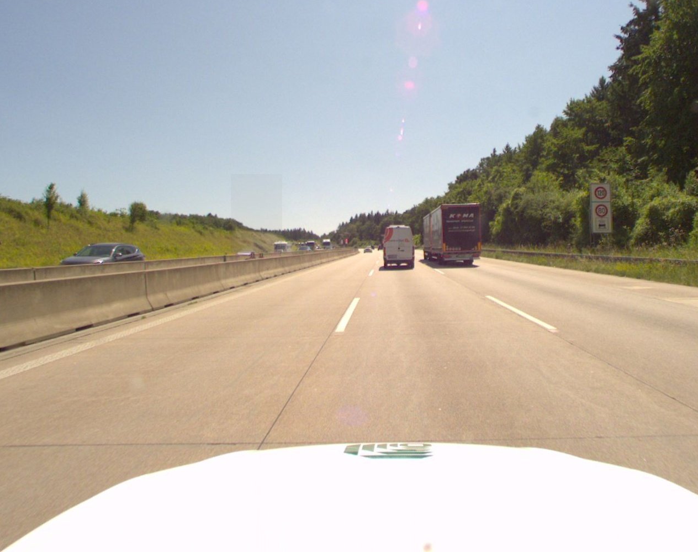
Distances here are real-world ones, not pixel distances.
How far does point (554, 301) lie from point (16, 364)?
1128 centimetres

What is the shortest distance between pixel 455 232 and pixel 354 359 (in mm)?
27568

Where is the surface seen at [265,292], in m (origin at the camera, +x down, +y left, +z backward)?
(0.51, 2.84, -19.13)

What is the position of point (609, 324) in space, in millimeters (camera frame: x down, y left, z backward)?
(864, -4791, -9599)

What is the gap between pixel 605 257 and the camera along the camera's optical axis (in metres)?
25.9

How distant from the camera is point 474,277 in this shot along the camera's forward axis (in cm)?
2394

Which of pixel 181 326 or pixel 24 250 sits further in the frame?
pixel 24 250

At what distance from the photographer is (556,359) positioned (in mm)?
6846

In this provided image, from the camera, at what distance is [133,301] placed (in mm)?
13211

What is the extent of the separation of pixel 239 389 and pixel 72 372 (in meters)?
2.61

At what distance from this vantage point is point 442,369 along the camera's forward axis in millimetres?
6544

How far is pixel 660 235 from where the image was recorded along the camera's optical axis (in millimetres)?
27978

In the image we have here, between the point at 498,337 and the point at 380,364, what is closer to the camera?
the point at 380,364

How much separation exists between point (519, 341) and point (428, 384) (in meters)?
2.96

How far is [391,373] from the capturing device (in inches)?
255

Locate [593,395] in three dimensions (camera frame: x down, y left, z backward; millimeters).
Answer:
(1149, -2412, -5199)

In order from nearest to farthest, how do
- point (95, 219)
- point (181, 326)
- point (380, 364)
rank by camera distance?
point (380, 364) < point (181, 326) < point (95, 219)

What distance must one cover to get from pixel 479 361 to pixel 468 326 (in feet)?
9.76

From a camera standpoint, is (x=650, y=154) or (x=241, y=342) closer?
(x=241, y=342)

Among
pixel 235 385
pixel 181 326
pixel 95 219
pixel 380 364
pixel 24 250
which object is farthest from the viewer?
pixel 95 219

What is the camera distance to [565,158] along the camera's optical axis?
235ft

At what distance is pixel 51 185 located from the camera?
54497mm

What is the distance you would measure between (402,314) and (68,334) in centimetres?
657
